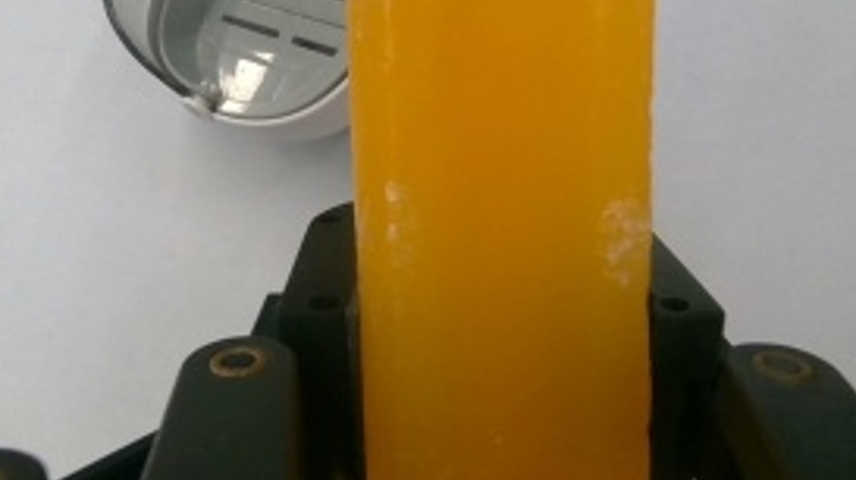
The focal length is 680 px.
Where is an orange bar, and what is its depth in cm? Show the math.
Pixel: (496, 32)
Endpoints: (362, 291), (644, 291)
Size in pixels = 644 - 362 = 282 px
True size ≈ 3.2 cm
Distance = focal length · true size / size in pixels = 680 · 3.2 / 282 = 7.7 cm
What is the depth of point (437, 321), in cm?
7.4
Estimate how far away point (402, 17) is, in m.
0.070
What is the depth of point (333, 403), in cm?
8.4
